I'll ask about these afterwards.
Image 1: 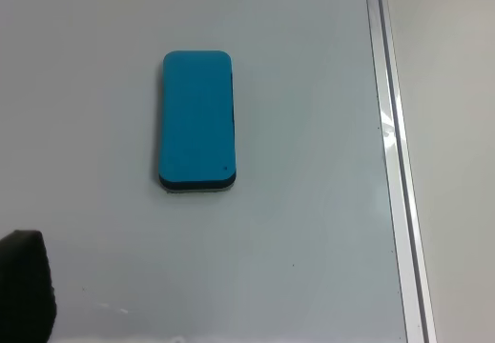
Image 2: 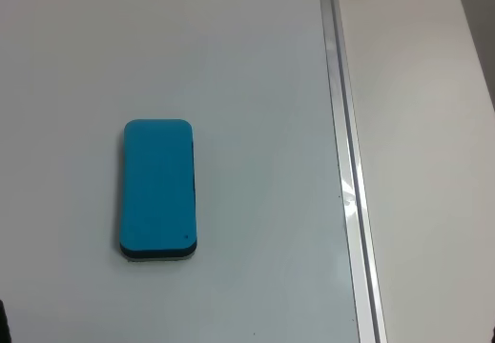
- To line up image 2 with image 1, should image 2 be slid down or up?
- up
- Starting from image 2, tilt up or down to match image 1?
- down
